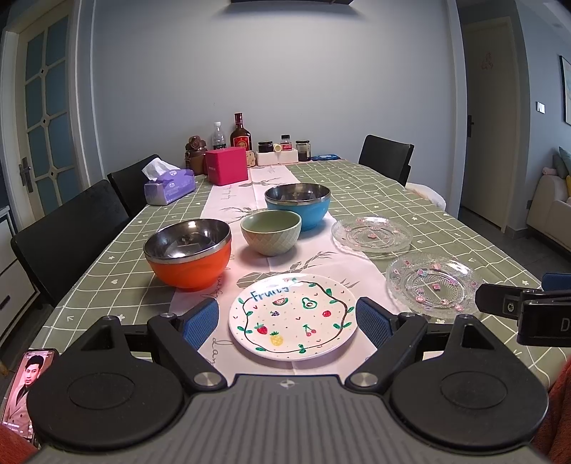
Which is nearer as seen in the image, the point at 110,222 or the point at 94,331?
the point at 94,331

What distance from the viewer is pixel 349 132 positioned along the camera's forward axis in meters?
1.306

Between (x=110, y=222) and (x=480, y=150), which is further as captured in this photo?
(x=480, y=150)

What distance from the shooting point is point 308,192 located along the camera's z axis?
0.566 meters

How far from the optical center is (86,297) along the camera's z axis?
34.6 cm

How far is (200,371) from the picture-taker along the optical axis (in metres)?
0.064

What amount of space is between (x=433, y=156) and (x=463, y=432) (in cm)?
173.5

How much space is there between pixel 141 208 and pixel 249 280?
2.042ft

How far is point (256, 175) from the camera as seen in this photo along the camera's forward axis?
1.025m

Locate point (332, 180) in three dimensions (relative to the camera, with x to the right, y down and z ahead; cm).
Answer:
(15.9, -19.8, 89.3)

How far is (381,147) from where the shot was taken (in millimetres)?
1006

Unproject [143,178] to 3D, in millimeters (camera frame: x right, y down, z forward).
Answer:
(-524, -218, 862)

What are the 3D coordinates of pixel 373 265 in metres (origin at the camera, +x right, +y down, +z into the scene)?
(0.136, 0.043, 0.400)

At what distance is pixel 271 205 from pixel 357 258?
0.628 ft

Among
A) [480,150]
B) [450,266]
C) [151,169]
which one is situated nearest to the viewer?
[450,266]

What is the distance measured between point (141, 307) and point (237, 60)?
1215mm

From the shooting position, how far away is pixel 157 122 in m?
1.133

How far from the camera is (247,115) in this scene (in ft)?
3.925

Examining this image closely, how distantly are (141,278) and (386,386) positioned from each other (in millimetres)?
433

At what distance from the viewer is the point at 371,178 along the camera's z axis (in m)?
0.880

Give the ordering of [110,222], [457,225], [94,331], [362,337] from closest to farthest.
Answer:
[94,331], [362,337], [457,225], [110,222]

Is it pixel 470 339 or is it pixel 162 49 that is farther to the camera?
pixel 162 49

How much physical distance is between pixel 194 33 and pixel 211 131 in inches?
21.49
